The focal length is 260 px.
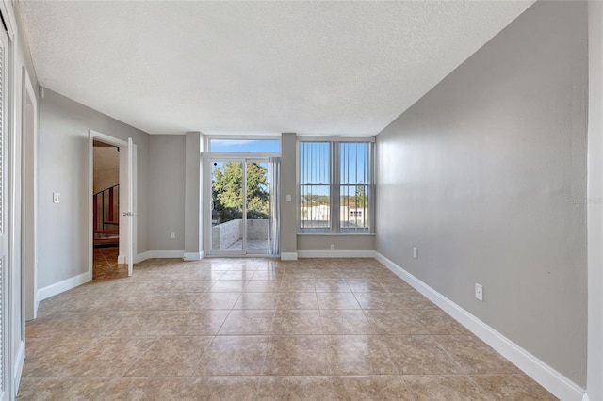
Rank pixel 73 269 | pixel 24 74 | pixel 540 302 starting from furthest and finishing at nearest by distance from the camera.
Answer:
1. pixel 73 269
2. pixel 24 74
3. pixel 540 302

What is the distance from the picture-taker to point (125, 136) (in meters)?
4.32

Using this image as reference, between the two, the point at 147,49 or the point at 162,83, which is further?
the point at 162,83

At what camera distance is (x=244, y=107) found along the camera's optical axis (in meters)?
3.49

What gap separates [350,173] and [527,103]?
346 centimetres

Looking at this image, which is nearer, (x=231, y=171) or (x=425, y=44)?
(x=425, y=44)

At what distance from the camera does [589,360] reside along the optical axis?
52.4 inches

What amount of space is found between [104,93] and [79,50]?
998 millimetres

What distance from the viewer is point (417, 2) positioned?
5.41ft

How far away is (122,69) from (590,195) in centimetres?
364

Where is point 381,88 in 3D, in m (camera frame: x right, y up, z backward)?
(0.90, 1.26, -2.92)

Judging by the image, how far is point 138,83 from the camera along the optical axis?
9.14 ft

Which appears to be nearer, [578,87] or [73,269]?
[578,87]

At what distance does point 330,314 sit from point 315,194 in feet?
9.49

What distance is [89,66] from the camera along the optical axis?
2459 mm

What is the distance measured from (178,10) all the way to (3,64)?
1.00 m

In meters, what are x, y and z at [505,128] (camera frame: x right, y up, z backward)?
(1.49, 0.53, -1.88)

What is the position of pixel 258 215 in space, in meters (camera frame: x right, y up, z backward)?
(-0.85, -0.29, -5.14)

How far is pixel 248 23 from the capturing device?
1.85 m

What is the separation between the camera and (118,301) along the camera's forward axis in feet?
9.45

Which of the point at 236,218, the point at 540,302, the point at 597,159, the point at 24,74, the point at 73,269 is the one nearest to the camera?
the point at 597,159

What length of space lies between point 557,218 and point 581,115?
58cm

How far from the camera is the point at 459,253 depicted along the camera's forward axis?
240cm
